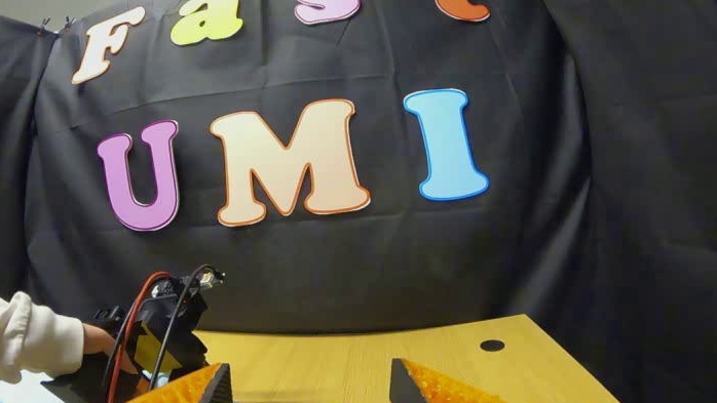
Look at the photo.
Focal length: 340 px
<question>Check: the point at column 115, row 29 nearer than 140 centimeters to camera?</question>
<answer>Yes</answer>
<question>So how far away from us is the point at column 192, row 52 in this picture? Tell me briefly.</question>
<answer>Maybe 77.6 centimeters.</answer>
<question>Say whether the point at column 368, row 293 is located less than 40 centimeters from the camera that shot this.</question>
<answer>No</answer>
